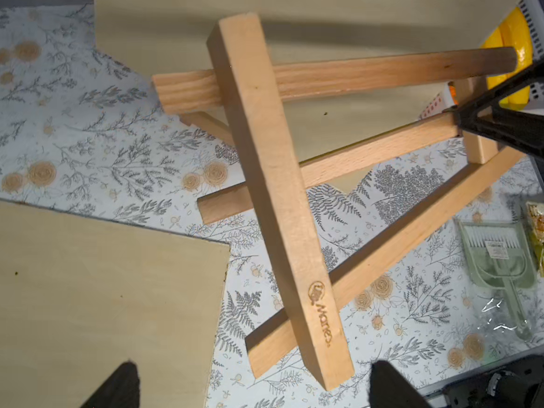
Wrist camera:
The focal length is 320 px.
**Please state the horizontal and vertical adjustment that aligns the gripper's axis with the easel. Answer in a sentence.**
For the TCP to aim directly at the easel, the required in-plane correction is 0.1 inches to the left and 2.5 inches up.

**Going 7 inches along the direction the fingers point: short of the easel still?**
Nope.

